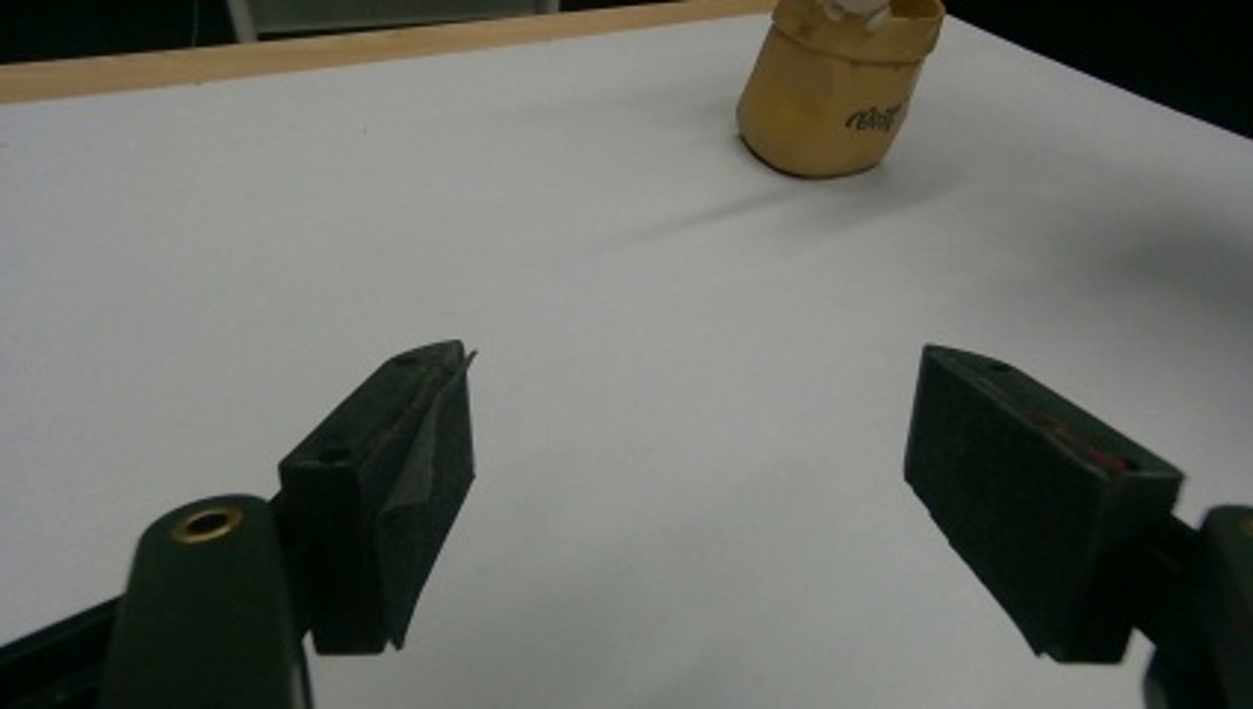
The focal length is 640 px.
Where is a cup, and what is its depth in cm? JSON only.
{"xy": [837, 93], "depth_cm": 29.4}
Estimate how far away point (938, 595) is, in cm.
17.3
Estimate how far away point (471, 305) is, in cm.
23.1
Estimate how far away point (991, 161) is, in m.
0.373
